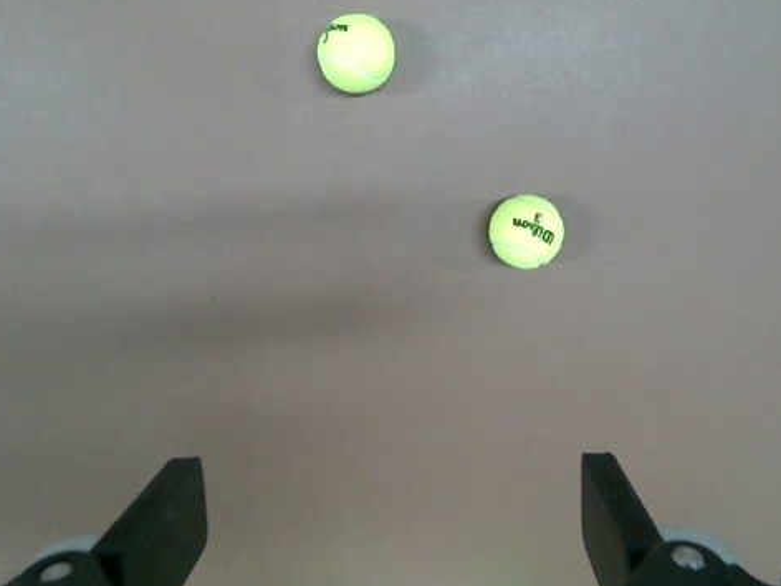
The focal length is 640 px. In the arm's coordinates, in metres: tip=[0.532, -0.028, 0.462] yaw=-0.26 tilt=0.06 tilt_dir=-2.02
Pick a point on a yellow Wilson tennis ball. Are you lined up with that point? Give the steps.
Yellow Wilson tennis ball: at (356, 47)
Spot straight below the gripper: (425, 210)
Error right in the picture ~ -0.054 m
Error up in the picture ~ 0.148 m
Picture right, in the arm's axes = (cos(yaw), sin(yaw)) = (cos(-0.26), sin(-0.26)) = (0.966, -0.257)
Picture up, in the arm's axes = (-sin(yaw), cos(yaw)) = (0.257, 0.966)
Move = error right * picture right + error up * picture up = -0.054 * (0.966, -0.257) + 0.148 * (0.257, 0.966) = (-0.014, 0.157) m
Goal = tip + move = (0.532, -0.028) + (-0.014, 0.157) = (0.518, 0.129) m
Length of the move = sqrt((-0.014)**2 + 0.157**2) = 0.158 m
Lined up (within 0.02 m)? 0.158 >= 0.02, so no
